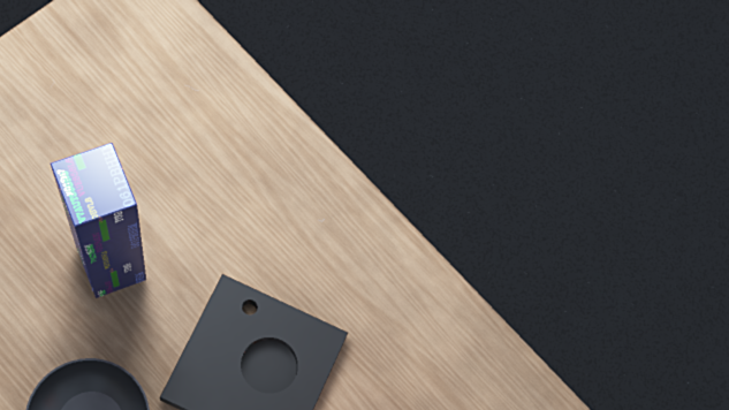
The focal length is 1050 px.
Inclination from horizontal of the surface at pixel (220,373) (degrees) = 0
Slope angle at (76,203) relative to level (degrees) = 0
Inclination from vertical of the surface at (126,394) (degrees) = 49
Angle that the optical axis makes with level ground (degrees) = 67
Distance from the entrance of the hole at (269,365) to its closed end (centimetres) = 0.9
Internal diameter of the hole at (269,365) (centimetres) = 4.1
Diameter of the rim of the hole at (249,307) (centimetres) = 1.2
